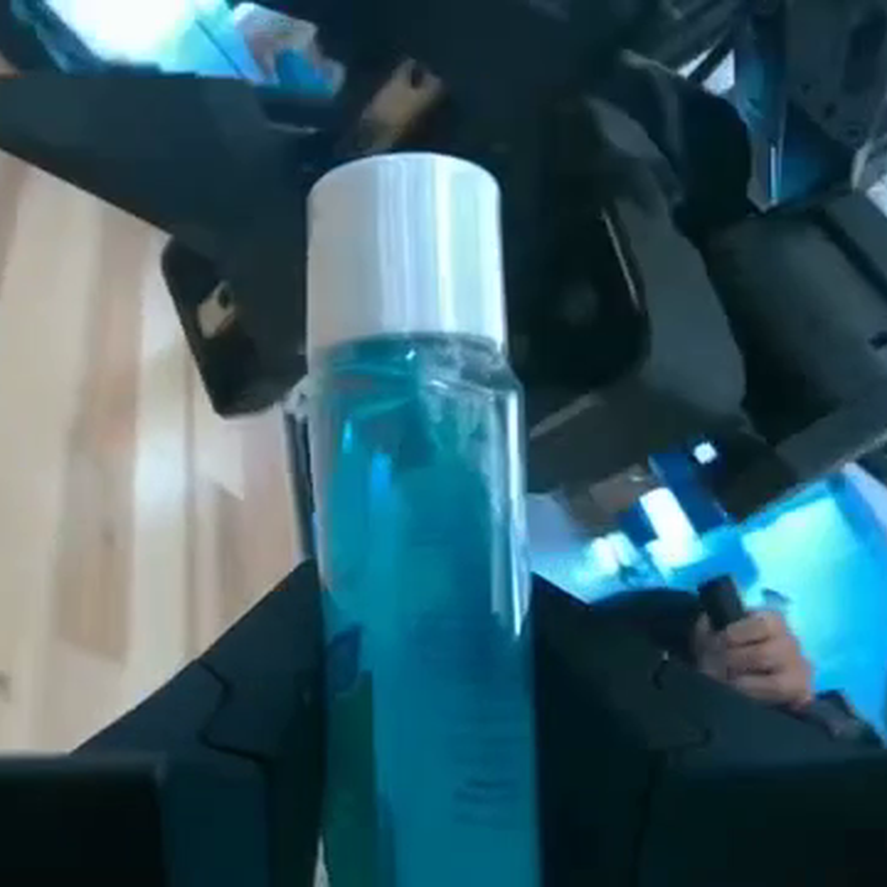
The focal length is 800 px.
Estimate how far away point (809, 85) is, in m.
0.18
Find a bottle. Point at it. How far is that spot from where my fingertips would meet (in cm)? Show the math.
Where the fingertips would meet: at (411, 590), depth ≈ 11.0 cm
Bottle: at (412, 385), depth ≈ 8.2 cm
Forward = object depth - fingertip depth = 8.2 - 11.0 = -2.8 cm
Right of the fingertips ≈ -0.2 cm
Down from the fingertips ≈ -2.6 cm
Distance = √(forward² + right² + down²) = √((-2.8)² + (-0.2)² + (-2.6)²) = 3.8 cm
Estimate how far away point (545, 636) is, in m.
0.08
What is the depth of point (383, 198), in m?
0.09
